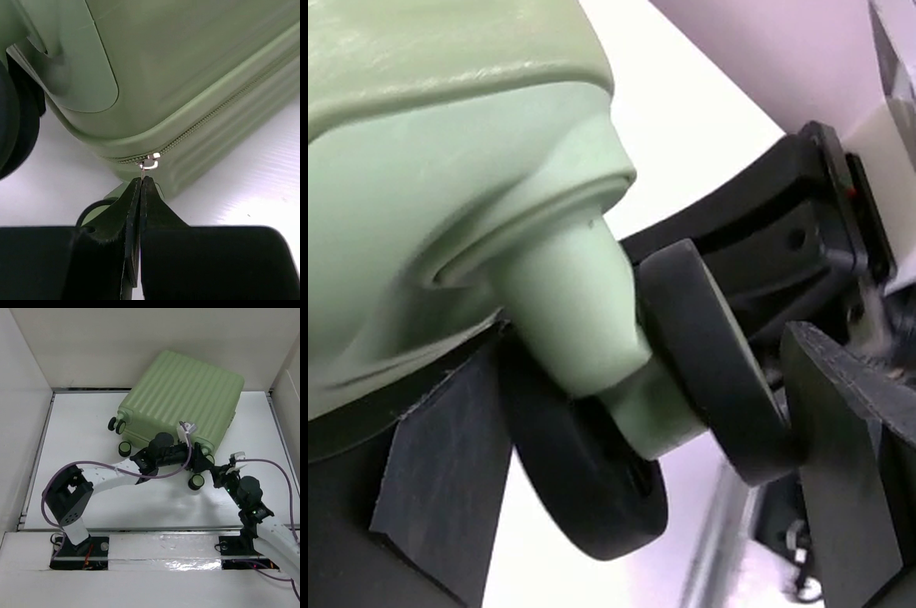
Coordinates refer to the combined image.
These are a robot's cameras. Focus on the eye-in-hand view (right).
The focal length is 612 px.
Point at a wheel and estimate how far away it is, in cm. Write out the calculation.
Location: (705, 382)
Edge pixels: (681, 385), (749, 348)
Apparent span = sqrt((749 - 681)**2 + (385 - 348)**2) = 77 px
Real span ~ 1.6 cm
Distance from the camera = focal length * real span / apparent span = 612 * 1.6 / 77 = 12.7 cm
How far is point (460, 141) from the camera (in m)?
0.091
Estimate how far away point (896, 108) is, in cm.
16.8
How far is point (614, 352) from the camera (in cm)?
12.0
